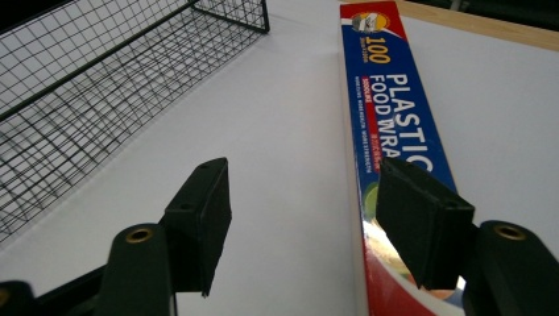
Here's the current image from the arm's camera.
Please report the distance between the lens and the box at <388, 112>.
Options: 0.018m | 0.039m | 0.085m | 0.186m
0.186m
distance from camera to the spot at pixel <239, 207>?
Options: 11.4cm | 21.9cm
21.9cm
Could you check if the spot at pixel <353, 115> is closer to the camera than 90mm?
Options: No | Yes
No
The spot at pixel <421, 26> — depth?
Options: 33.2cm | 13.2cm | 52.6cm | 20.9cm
33.2cm
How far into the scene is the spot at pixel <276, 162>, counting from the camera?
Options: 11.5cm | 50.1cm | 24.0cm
24.0cm
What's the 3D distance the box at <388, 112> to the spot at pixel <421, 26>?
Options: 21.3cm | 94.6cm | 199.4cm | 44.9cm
21.3cm
